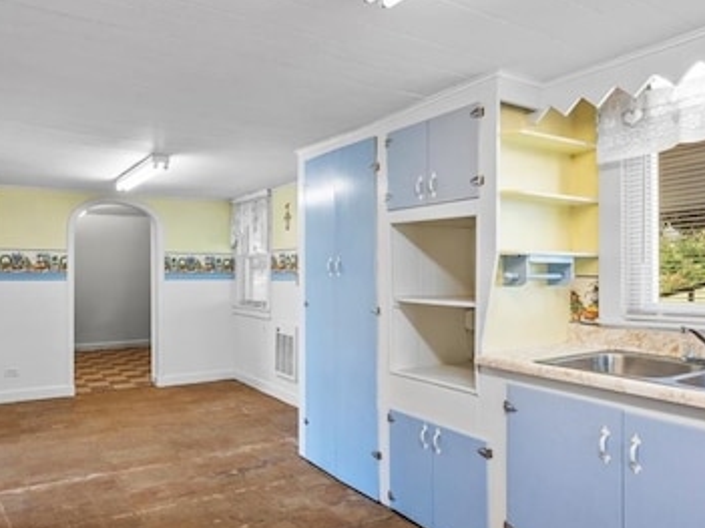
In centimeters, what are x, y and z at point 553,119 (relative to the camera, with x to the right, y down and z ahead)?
(98, -72, 282)

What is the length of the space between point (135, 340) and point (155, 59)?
25.8ft

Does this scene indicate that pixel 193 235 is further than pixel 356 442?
Yes

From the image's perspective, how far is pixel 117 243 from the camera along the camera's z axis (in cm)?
885

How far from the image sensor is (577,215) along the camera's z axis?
2.96m

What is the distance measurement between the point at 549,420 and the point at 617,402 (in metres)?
0.29

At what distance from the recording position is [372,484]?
3139 millimetres

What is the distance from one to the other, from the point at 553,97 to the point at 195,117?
190cm

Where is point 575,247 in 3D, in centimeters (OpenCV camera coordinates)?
(114, -8, 295)

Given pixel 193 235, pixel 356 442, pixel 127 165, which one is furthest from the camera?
pixel 193 235

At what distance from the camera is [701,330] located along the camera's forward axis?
97.9 inches

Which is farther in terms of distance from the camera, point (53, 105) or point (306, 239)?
point (306, 239)

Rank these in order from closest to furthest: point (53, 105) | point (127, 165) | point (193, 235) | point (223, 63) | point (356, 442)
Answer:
1. point (223, 63)
2. point (53, 105)
3. point (356, 442)
4. point (127, 165)
5. point (193, 235)

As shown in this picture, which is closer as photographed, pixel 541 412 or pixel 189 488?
pixel 541 412

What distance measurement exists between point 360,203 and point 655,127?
1489mm

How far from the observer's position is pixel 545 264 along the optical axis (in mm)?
2749

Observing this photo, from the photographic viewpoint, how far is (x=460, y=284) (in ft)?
11.4

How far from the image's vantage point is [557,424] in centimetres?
224

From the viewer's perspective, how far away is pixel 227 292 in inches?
255

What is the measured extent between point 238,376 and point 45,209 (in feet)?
9.76

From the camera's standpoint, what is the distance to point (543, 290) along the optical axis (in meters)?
2.83

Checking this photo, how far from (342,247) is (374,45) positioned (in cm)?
147

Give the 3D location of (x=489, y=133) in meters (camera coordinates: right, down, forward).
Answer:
(0.61, -0.61, 2.57)
